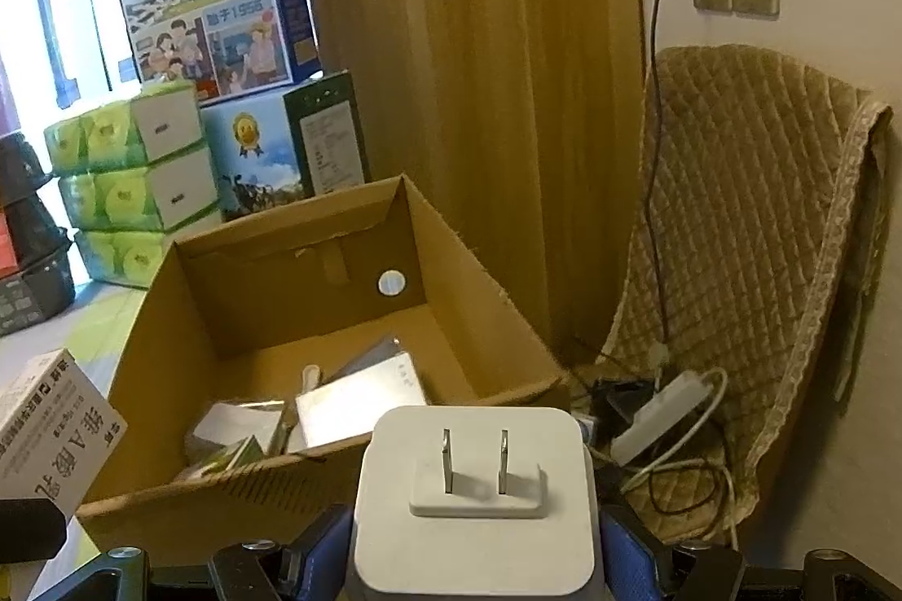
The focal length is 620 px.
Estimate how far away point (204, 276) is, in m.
0.49
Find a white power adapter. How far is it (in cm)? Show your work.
Position in the image: (474, 551)
Edges: (354, 528), (598, 530)
Size in pixels = sqrt((598 - 354)^2 + (530 - 528)^2) = 244 px
Real size ≈ 5.1 cm
Depth = focal length * real size / size in pixels = 620 * 5.1 / 244 = 13.0 cm
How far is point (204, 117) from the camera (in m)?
0.66
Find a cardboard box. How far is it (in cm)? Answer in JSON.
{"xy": [49, 433], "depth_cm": 16.4}
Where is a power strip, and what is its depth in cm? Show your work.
Position in the image: (687, 392)
Edges: (611, 453), (702, 379)
Size in pixels = sqrt((702 - 611)^2 + (453 - 379)^2) = 117 px
Real size ≈ 15.5 cm
Depth = focal length * real size / size in pixels = 620 * 15.5 / 117 = 82.1 cm
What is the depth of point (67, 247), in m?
0.69
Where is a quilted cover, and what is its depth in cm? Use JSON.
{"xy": [772, 151], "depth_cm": 59.8}
